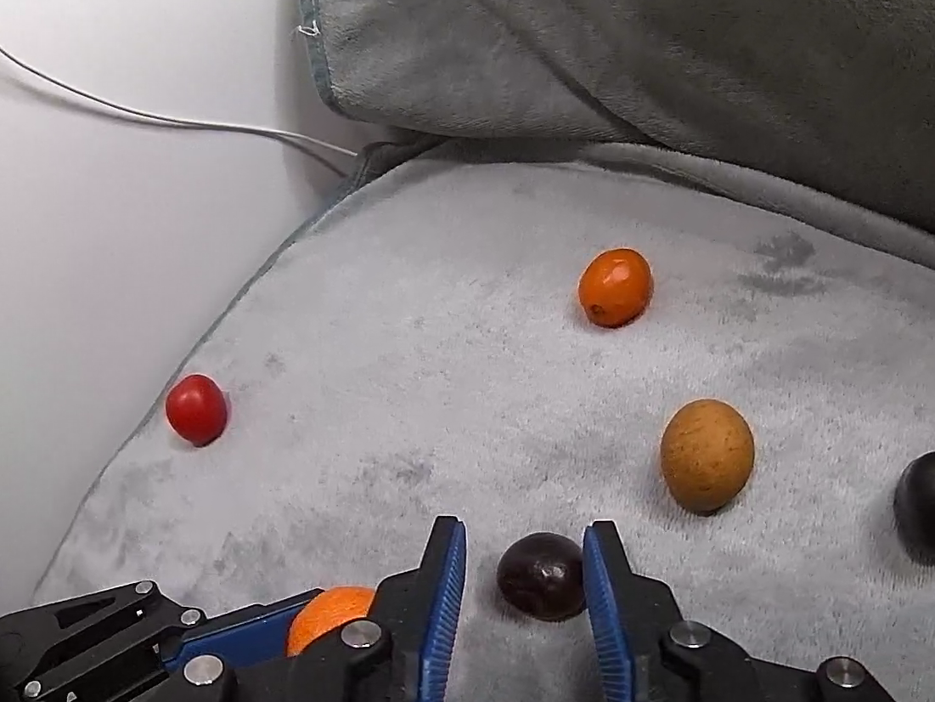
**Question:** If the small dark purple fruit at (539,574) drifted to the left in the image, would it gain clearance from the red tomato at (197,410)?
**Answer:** no

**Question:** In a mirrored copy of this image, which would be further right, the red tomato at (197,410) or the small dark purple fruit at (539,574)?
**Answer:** the red tomato

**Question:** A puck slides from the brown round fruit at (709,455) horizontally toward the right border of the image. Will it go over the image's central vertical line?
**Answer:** no

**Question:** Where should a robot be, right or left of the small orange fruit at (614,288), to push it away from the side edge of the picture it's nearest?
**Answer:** right

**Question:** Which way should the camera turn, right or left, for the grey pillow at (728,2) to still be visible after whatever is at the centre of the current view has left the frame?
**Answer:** right

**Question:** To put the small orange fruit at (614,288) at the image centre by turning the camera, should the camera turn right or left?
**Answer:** right

